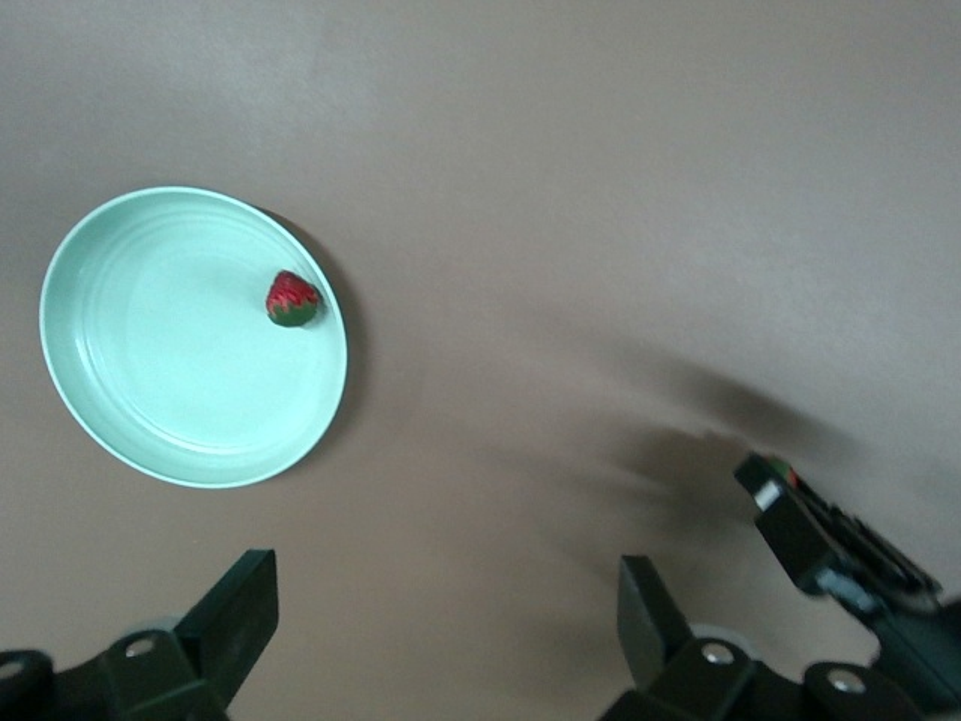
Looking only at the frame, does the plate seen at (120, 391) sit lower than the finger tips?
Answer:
no
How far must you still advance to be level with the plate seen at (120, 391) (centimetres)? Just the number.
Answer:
23.8
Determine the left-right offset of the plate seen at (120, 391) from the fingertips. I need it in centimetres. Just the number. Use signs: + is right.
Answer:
-24.3
